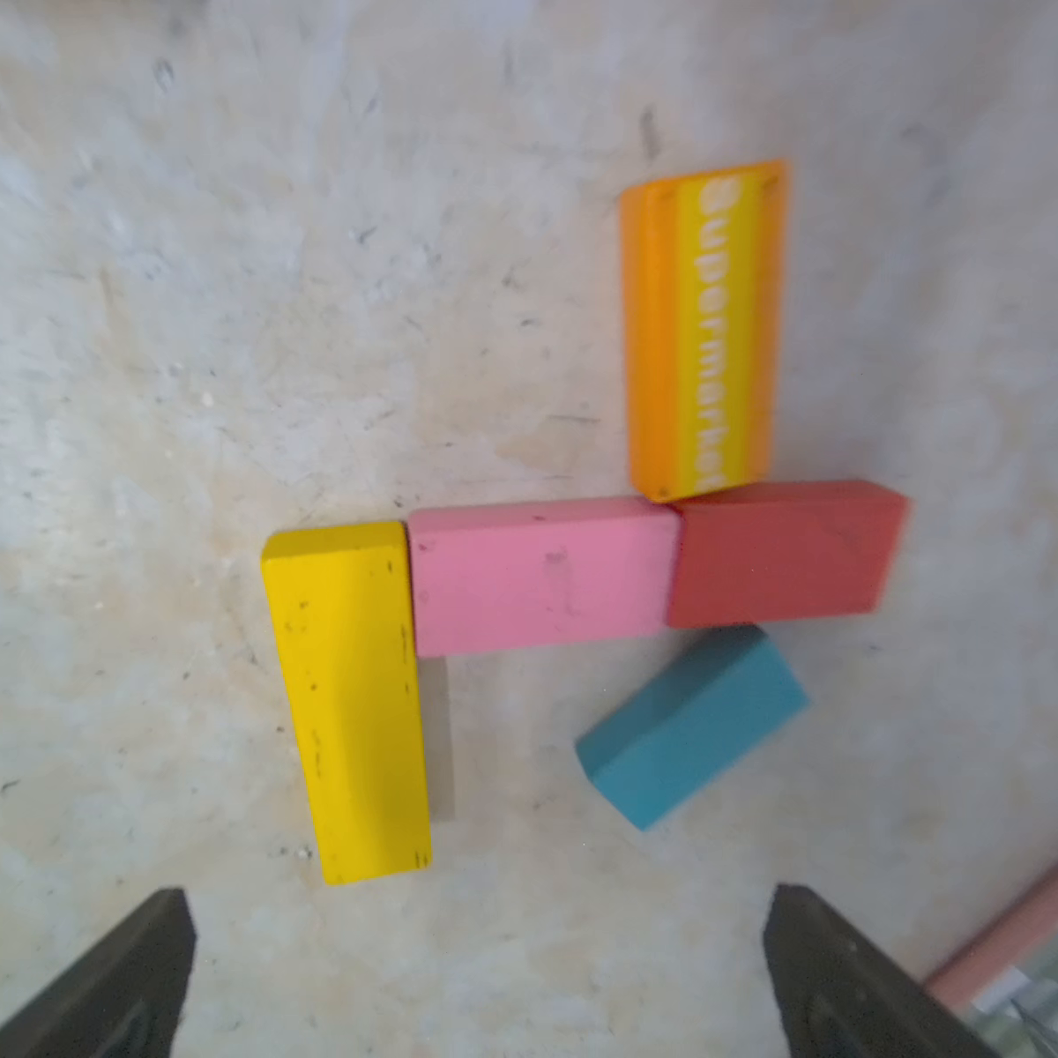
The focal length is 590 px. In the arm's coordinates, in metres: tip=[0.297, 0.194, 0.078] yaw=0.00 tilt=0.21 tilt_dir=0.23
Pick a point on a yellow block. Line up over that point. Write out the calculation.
Yellow block: pixel (353, 702)
Spot straight below the gripper: (441, 662)
Error right in the image ≈ -0.022 m
Error up in the image ≈ 0.001 m
Image right, in the arm's axes = (cos(yaw), sin(yaw)) = (cos(0.00), sin(0.00)) = (1.000, 0.000)
Image up, in the arm's axes = (-sin(yaw), cos(yaw)) = (0.000, 1.000)
Move = error right × image right + error up × image up = -0.022 × (1.000, 0.000) + 0.001 × (0.000, 1.000) = (-0.022, 0.001) m
New position = tip + move = (0.297, 0.194) + (-0.022, 0.001) = (0.275, 0.195) m
Length of the move = √((-0.022)² + 0.001²) = 0.022 m
Lined up to begin with (within 0.02 m)? 0.022 ≥ 0.02, so no
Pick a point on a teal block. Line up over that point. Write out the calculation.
Teal block: pixel (691, 725)
Spot straight below the gripper: (441, 662)
Error right in the image ≈ 0.063 m
Error up in the image ≈ -0.016 m
Image right, in the arm's axes = (cos(yaw), sin(yaw)) = (cos(0.00), sin(0.00)) = (1.000, 0.000)
Image up, in the arm's axes = (-sin(yaw), cos(yaw)) = (0.000, 1.000)
Move = error right × image right + error up × image up = 0.063 × (1.000, 0.000) + (-0.016) × (0.000, 1.000) = (0.063, -0.016) m
New position = tip + move = (0.297, 0.194) + (0.063, -0.016) = (0.360, 0.178) m
Length of the move = √(0.063² + (-0.016)²) = 0.065 m
Lined up to begin with (within 0.02 m)? 0.065 ≥ 0.02, so no
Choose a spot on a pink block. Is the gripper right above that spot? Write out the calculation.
Pink block: pixel (541, 576)
Spot straight below the gripper: (441, 662)
Error right in the image ≈ 0.020 m
Error up in the image ≈ 0.028 m
Image right, in the arm's axes = (cos(yaw), sin(yaw)) = (cos(0.00), sin(0.00)) = (1.000, 0.000)
Image up, in the arm's axes = (-sin(yaw), cos(yaw)) = (0.000, 1.000)
Move = error right × image right + error up × image up = 0.020 × (1.000, 0.000) + 0.028 × (0.000, 1.000) = (0.020, 0.028) m
New position = tip + move = (0.297, 0.194) + (0.020, 0.028) = (0.317, 0.222) m
Length of the move = √(0.020² + 0.028²) = 0.034 m
Lined up (within 0.02 m)? 0.034 ≥ 0.02, so no
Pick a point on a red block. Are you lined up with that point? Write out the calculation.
Red block: pixel (786, 555)
Spot straight below the gripper: (441, 662)
Error right in the image ≈ 0.079 m
Error up in the image ≈ 0.029 m
Image right, in the arm's axes = (cos(yaw), sin(yaw)) = (cos(0.00), sin(0.00)) = (1.000, 0.000)
Image up, in the arm's axes = (-sin(yaw), cos(yaw)) = (0.000, 1.000)
Move = error right × image right + error up × image up = 0.079 × (1.000, 0.000) + 0.029 × (0.000, 1.000) = (0.079, 0.029) m
New position = tip + move = (0.297, 0.194) + (0.079, 0.029) = (0.376, 0.223) m
Length of the move = √(0.079² + 0.029²) = 0.084 m
Lined up (within 0.02 m)? 0.084 ≥ 0.02, so no
